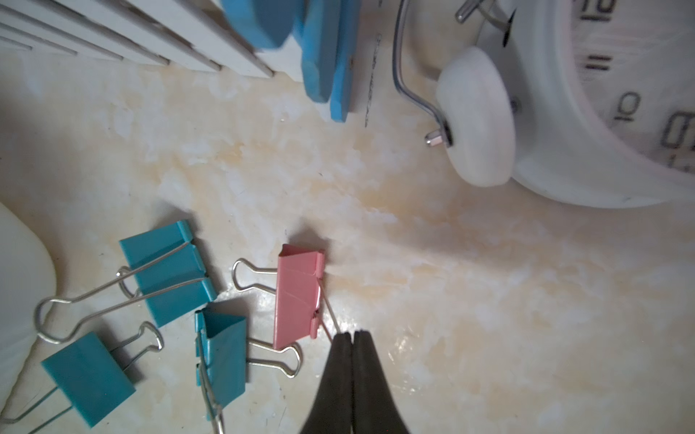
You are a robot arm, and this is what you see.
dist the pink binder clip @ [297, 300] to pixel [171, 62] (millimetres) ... 146
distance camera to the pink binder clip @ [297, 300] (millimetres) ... 134
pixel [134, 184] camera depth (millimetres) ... 155
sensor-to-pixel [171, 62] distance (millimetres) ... 140
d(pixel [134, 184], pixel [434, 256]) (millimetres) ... 190
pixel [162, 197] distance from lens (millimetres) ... 154
